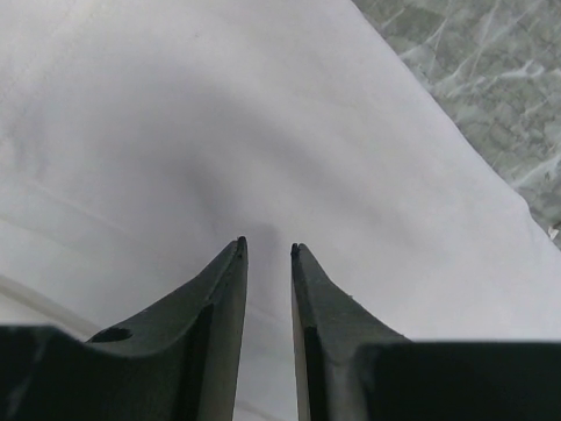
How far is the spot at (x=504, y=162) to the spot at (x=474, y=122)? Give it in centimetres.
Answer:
3.0
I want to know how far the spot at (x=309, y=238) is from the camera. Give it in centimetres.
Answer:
18.8
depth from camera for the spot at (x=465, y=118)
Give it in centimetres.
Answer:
20.2
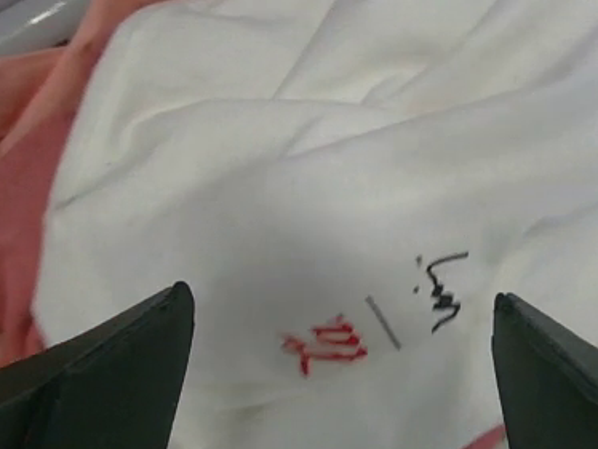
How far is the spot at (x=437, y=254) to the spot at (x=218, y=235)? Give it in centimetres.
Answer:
6.1
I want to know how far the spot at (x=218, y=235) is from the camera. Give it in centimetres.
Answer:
17.7
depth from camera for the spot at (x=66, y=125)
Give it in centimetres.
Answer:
23.5
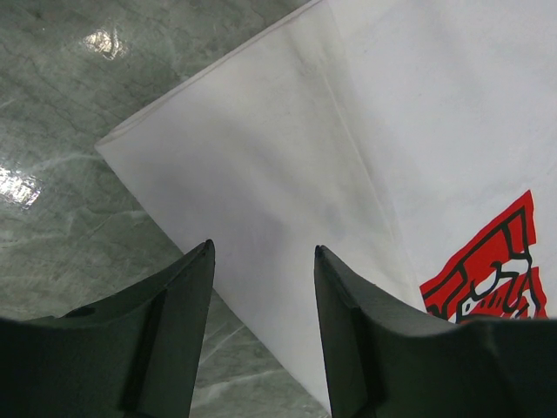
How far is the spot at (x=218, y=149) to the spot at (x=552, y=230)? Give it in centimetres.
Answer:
35.1
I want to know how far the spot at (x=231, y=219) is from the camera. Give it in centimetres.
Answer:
18.8
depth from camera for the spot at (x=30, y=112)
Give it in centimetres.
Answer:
13.6
